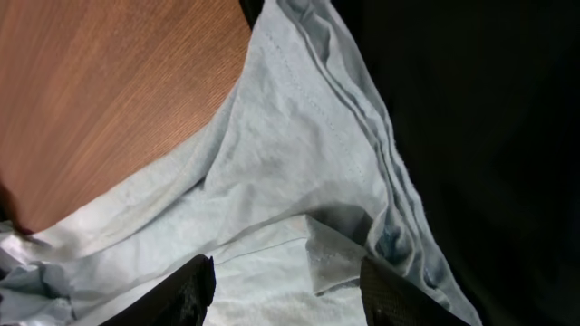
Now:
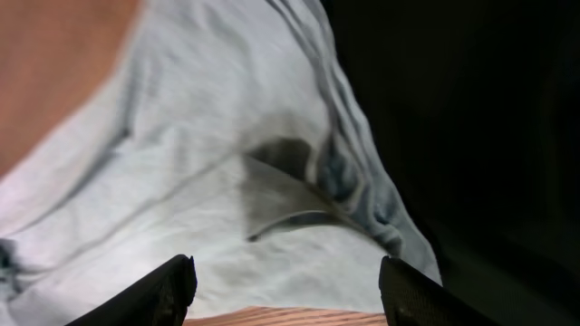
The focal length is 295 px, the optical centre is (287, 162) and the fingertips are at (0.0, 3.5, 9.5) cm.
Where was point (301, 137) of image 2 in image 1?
[358, 204]
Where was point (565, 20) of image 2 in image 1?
out of view
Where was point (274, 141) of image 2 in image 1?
[333, 205]
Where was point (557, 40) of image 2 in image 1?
out of view
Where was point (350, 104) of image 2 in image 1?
[406, 184]
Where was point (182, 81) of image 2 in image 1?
[256, 149]
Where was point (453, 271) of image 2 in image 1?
out of view
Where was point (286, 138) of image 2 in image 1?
[345, 204]
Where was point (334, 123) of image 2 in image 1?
[391, 198]
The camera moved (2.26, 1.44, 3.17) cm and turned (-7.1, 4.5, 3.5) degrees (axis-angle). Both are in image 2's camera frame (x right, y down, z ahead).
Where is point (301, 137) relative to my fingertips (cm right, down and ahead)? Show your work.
In image 1: (358, 204)
Lens distortion: small
Corrected for the turn = (358, 204) rotated by (7.1, -4.5, -3.5) degrees = (335, 163)
Disparity in x = 335 − 301 = 34 px
Pixels from centre = 335 − 287 = 48 px
Depth = (focal length × move right − pixels from centre × move ahead) / disparity = (295 × 2.26 − 48 × 3.17) / 34 = (666.7 − 152.16) / 34 = 514.54 / 34 = 15.1 cm
Right of the camera = (x − centre x) × depth / focal length = (301 − 287) × 15.1 / 295 = 0.7 cm
Down from the camera = (y − centre y) × depth / focal length = (137 − 162) × 15.1 / 295 = -1.3 cm
Offset = (right, down, depth) − fingertips = (0.7, -1.3, 15.1) − (0.0, 3.5, 9.5) = (0.7, -4.8, 5.6) cm
Would closing now pinch that exact spot? no
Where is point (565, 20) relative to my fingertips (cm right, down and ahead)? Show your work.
In image 1: out of view, so can't triangulate
Estimated depth ≈ 9.3 cm
Right of the camera = (x − centre x) × depth / focal length = (565 − 287) × 9.3 / 295 = 8.8 cm
Down from the camera = (y − centre y) × depth / focal length = (20 − 162) × 9.3 / 295 = -4.5 cm
Offset = (right, down, depth) − fingertips = (8.8, -4.5, 9.3) − (0.0, 3.5, 9.5) = (8.8, -8.0, -0.2) cm
Would closing now pinch that exact spot? no
